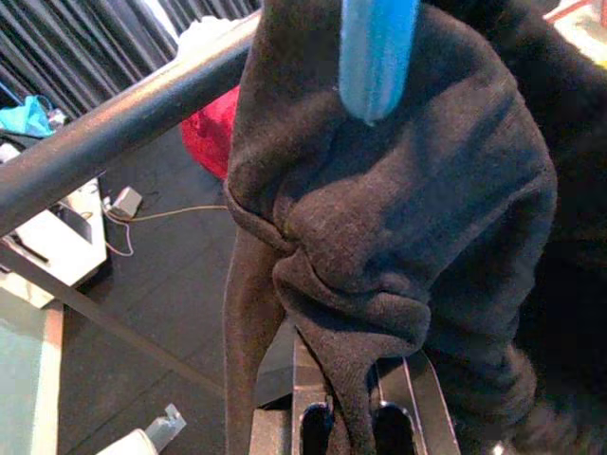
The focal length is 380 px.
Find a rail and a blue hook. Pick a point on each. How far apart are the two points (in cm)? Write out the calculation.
Rail: pixel (122, 118), depth ≈ 14.7 cm
Blue hook: pixel (377, 46), depth ≈ 6.0 cm
Gap across the image ≈ 8.3 cm
Depth gap = 14.7 - 6.0 = 8.7 cm
Straight-line distance = √(gap across the image² + depth gap²) = √(8.3² + 8.7²) = 12.0 cm
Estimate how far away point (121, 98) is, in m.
0.15
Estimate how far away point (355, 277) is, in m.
0.07
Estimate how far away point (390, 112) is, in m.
0.07
